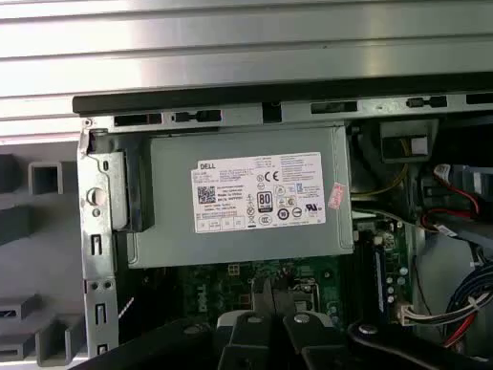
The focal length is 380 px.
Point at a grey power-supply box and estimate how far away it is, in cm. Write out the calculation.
Pixel: (251, 193)
Edges: (153, 201), (349, 188)
Size in pixels = √((349 - 153)² + (201 - 188)²) = 196 px
Actual size ≈ 11.6 cm
Depth = focal length × actual size / size in pixels = 380 × 11.6 / 196 = 22.5 cm
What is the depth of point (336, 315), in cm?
36.0
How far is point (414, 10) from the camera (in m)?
0.389
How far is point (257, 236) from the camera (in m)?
0.222
